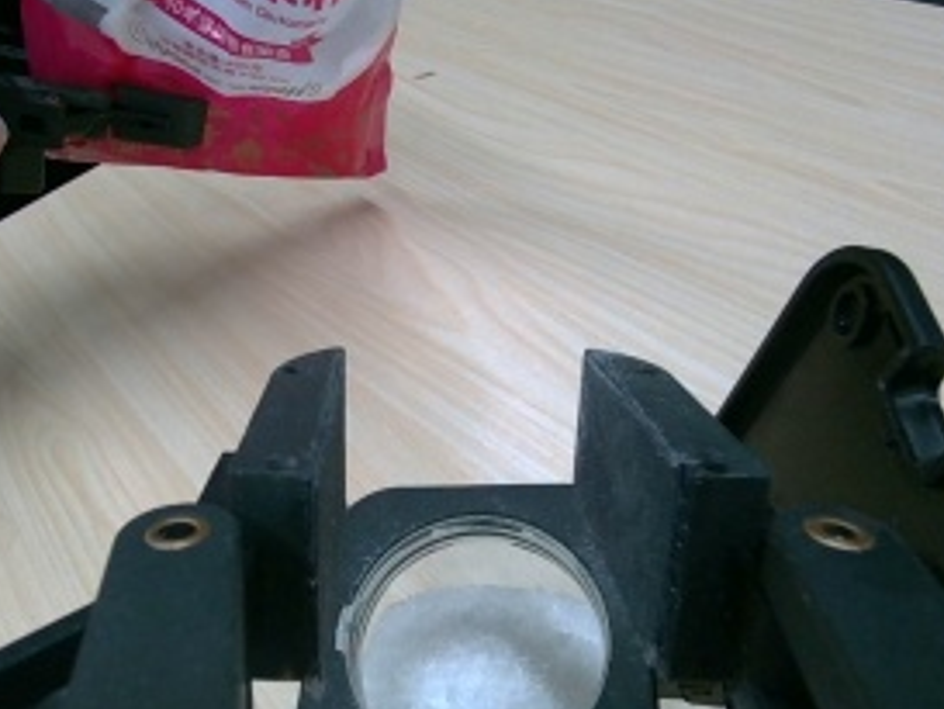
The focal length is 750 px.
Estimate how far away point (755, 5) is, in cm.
47.5
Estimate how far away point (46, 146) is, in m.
0.295
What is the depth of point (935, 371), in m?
0.094
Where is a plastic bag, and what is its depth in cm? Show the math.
Pixel: (240, 25)
Opposite edges: (29, 62), (389, 62)
Apparent size = 389 − 29 = 360 px
Physical size ≈ 14.9 cm
Depth = focal length × physical size / apparent size = 750 × 14.9 / 360 = 31.0 cm
